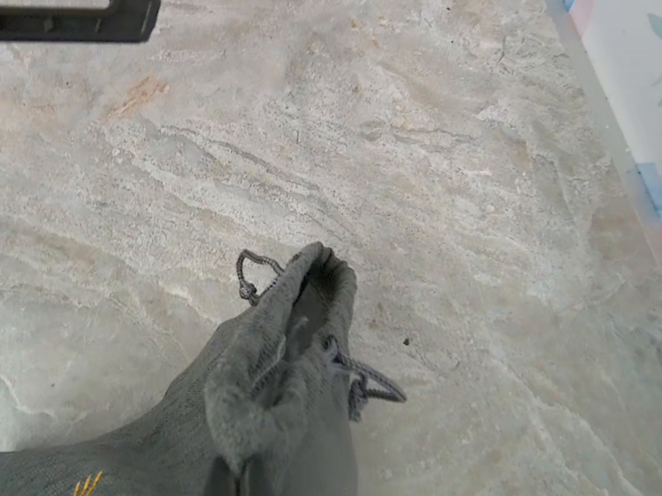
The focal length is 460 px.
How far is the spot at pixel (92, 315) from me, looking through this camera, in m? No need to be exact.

0.27 metres

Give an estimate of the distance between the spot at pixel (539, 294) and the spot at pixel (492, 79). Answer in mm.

170 millimetres

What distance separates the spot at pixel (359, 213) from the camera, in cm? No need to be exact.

35 centimetres

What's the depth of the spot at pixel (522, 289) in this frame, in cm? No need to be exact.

37 centimetres

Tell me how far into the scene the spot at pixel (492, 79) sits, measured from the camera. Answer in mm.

415 millimetres

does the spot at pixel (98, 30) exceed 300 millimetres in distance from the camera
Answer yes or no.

no

